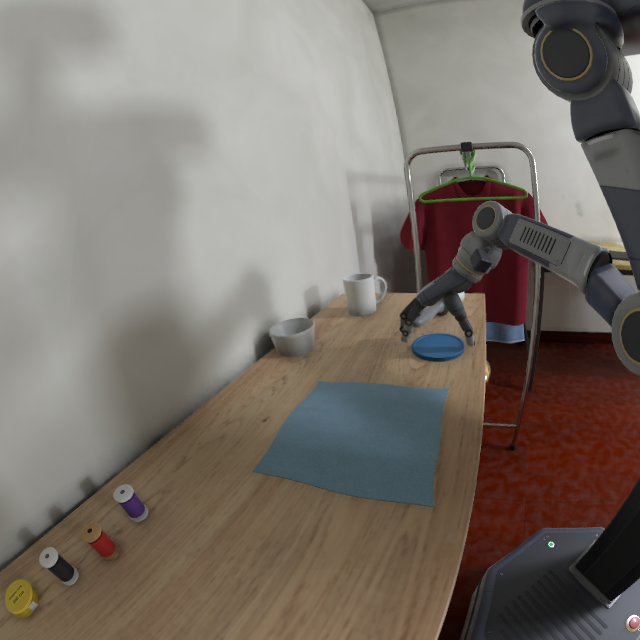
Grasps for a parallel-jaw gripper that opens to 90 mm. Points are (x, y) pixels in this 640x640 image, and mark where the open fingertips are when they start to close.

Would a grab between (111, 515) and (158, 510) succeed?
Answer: Yes

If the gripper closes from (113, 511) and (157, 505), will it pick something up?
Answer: Yes

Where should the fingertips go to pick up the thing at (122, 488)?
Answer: [[120, 519], [149, 497]]

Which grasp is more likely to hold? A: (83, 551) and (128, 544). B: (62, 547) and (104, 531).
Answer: A

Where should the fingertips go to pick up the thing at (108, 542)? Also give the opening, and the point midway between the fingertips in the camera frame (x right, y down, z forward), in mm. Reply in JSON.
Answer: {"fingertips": [[91, 559], [118, 533]], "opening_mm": 49, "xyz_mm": [-240, 254, 234]}

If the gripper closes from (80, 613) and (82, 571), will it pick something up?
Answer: No

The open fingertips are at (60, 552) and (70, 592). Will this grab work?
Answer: Yes

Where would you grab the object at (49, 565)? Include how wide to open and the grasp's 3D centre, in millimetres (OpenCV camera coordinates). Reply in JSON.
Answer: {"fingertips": [[53, 585], [75, 557]], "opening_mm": 49, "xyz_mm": [-282, 278, 188]}

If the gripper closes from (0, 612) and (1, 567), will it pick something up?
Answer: No

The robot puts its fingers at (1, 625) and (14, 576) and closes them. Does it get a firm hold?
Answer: No

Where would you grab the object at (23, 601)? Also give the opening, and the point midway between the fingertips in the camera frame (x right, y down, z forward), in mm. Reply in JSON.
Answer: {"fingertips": [[12, 621], [36, 578]], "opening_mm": 73, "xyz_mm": [-334, 316, 137]}

